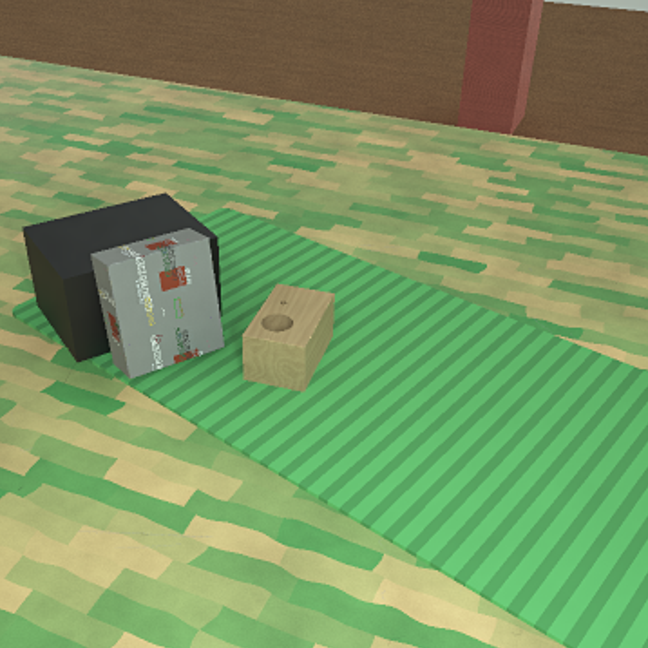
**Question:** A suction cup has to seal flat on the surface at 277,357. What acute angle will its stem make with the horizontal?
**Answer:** 0 deg.

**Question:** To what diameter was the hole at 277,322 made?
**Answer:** 2.2 cm.

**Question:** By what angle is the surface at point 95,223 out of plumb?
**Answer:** 90 deg.

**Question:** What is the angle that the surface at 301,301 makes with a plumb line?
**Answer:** 90 deg.

